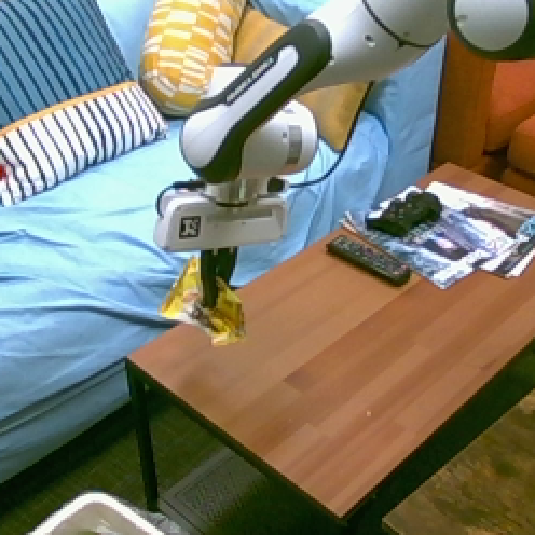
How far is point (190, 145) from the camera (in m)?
1.014
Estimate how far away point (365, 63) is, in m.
0.909
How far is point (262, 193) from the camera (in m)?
1.181
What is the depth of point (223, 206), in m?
1.165
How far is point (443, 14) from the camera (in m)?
0.859
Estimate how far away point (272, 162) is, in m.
1.045
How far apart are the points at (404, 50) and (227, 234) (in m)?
0.406
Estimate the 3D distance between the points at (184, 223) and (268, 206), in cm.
13.2
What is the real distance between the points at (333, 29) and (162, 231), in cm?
38.3
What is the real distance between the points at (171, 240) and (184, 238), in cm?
1.9
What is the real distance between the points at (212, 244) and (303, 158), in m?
0.198
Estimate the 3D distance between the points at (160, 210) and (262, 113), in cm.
25.2
